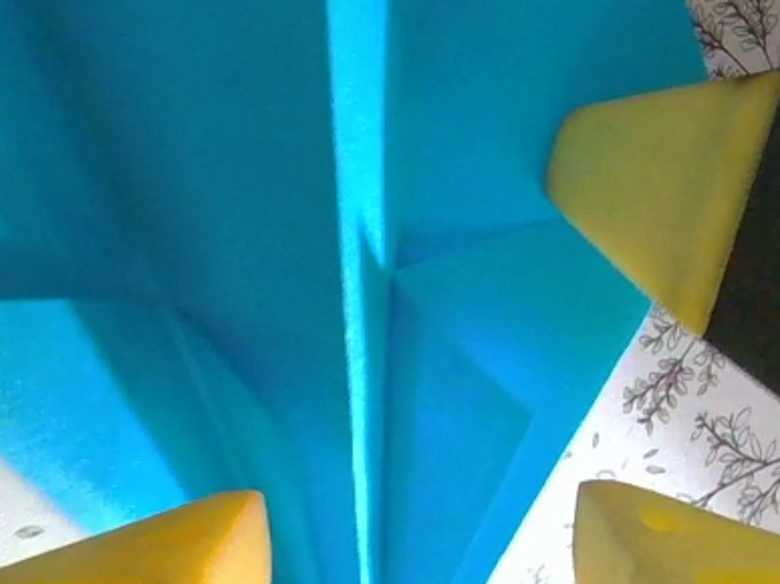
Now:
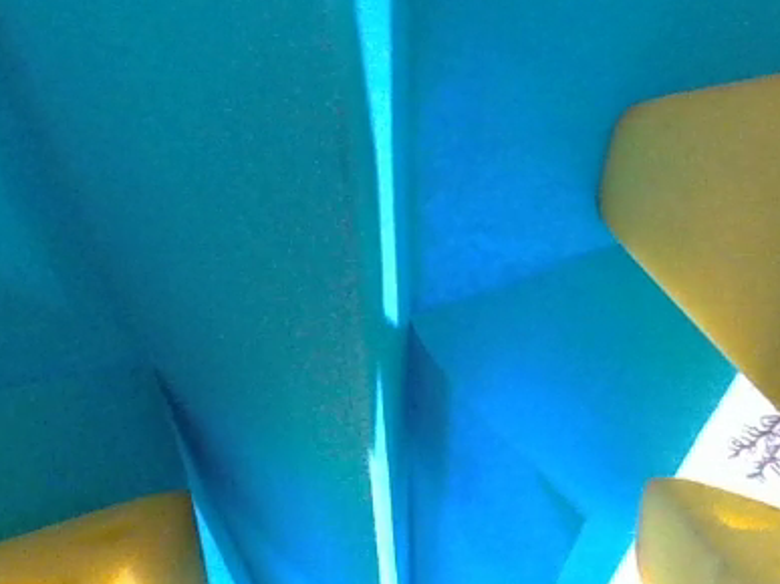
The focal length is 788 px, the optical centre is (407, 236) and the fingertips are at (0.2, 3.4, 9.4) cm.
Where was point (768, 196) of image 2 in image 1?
[668, 176]
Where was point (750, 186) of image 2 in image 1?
[655, 169]
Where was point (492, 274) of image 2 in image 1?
[462, 239]
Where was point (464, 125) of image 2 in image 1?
[443, 117]
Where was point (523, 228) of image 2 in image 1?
[485, 202]
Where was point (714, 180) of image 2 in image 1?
[630, 164]
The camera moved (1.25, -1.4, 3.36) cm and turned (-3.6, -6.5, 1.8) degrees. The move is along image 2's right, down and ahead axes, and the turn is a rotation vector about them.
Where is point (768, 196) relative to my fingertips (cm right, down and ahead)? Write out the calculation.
In image 1: (668, 176)
Lens distortion: small
Without the rotation = (668, 176) rotated by (3.6, 6.5, -1.8) degrees = (771, 112)
Disparity in y = 112 - 196 = -84 px
Pixels from centre = 112 - 236 = -124 px
Depth = (focal length × move down - pixels from centre × move ahead) / disparity = (788 × (-1.4) - (-124) × 3.36) / (-84) = (-1103.2 - (-416.64)) / (-84) = -686.56 / (-84) = 8.2 cm
Right of the camera = (x - centre x) × depth / focal length = (768 - 407) × 8.2 / 788 = 3.8 cm
Down from the camera = (y - centre y) × depth / focal length = (196 - 236) × 8.2 / 788 = -0.4 cm
Offset = (right, down, depth) - fingertips = (3.8, -0.4, 8.2) - (0.2, 3.4, 9.4) = (3.6, -3.8, -1.2) cm
Would closing now pinch that exact spot? no
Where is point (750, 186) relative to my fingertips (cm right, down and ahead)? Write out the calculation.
In image 1: (655, 169)
Lens distortion: small
Without the rotation = (655, 169) rotated by (3.6, 6.5, -1.8) degrees = (757, 105)
Disparity in y = 105 - 186 = -81 px
Pixels from centre = 105 - 236 = -131 px
Depth = (focal length × move down - pixels from centre × move ahead) / disparity = (788 × (-1.4) - (-131) × 3.36) / (-81) = (-1103.2 - (-440.16)) / (-81) = -663.04 / (-81) = 8.2 cm
Right of the camera = (x - centre x) × depth / focal length = (750 - 407) × 8.2 / 788 = 3.6 cm
Down from the camera = (y - centre y) × depth / focal length = (186 - 236) × 8.2 / 788 = -0.5 cm
Offset = (right, down, depth) - fingertips = (3.6, -0.5, 8.2) - (0.2, 3.4, 9.4) = (3.4, -3.9, -1.2) cm
Would closing now pinch that exact spot? no
